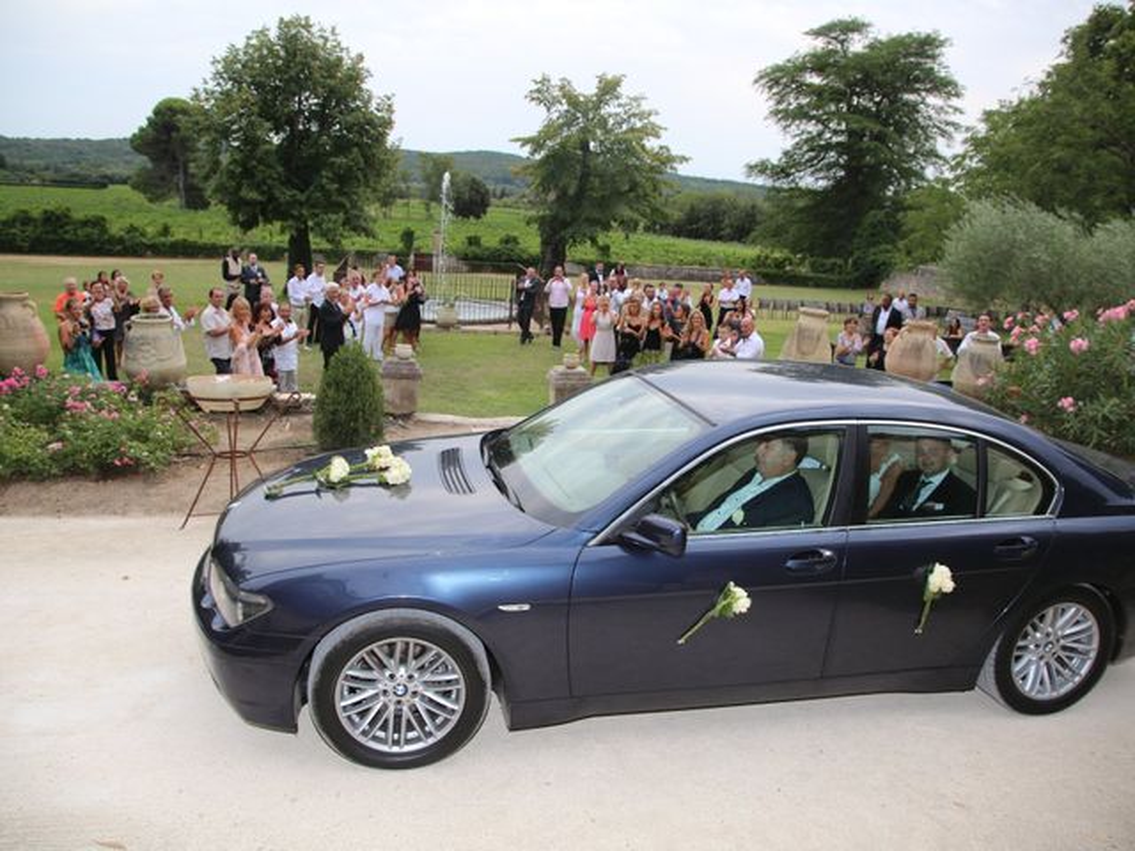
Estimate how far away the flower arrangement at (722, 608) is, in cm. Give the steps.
Endpoints: (735, 582), (680, 645)
Real size ≈ 37.1 cm
Size in the image = √((735 - 680)² + (645 - 582)²) = 84 px
Focal length ≈ 870 px
Depth = focal length · real size / size in the image = 870 · 37.1 / 84 = 384.2 cm
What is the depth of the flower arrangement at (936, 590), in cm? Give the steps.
Endpoints: (937, 562), (920, 634)
Real size ≈ 34.7 cm
Size in the image = √((937 - 920)² + (634 - 562)²) = 74 px
Depth = focal length · real size / size in the image = 870 · 34.7 / 74 = 408.0 cm
